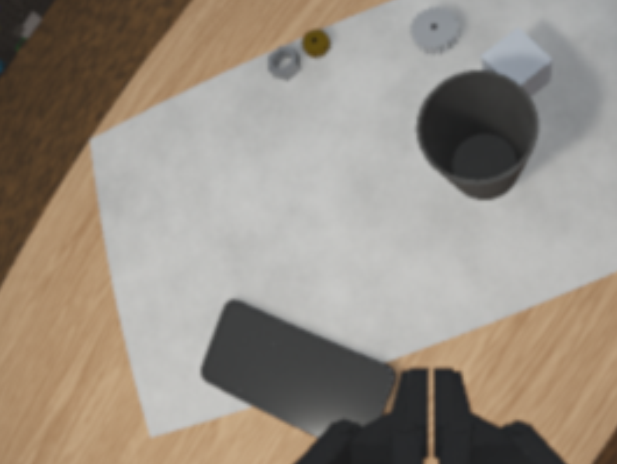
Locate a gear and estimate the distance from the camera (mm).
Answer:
(434, 31), 468 mm

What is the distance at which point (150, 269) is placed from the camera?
0.53 meters

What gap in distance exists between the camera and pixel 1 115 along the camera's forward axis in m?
1.85

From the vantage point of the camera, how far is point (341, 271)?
46.8 cm

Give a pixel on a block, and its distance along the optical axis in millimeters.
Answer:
[520, 61], 414 millimeters

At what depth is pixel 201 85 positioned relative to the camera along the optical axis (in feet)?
1.80

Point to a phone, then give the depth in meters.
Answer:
[294, 371], 0.456 meters

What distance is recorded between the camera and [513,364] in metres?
0.41

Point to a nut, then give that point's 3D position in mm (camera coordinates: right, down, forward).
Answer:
(278,59), at (-29, -149, 520)

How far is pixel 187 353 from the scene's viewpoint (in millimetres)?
499

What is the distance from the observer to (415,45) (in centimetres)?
48.3

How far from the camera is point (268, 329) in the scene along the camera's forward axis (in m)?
0.47

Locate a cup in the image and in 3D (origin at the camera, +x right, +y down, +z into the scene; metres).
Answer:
(478, 131), at (0.128, -0.076, 0.445)
